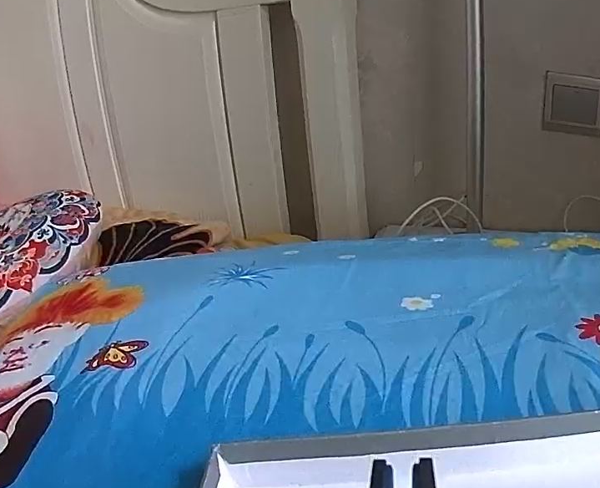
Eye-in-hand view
Depth of the spot at pixel (249, 121) from the viewer, in meters? A rough figure will do. Leave out the unit. Answer: 0.79
For this image, is the camera closer to the spot at pixel (63, 131) or not, when compared with the spot at pixel (505, 469)? Answer: no
How far is the spot at pixel (429, 93) from me, looking through this camera, in meters? A rough figure will do. Leave out the unit. Answer: 0.72
Depth check: which is nearer the camera, the spot at pixel (510, 119) or the spot at pixel (408, 404)? Answer: spot at pixel (408, 404)
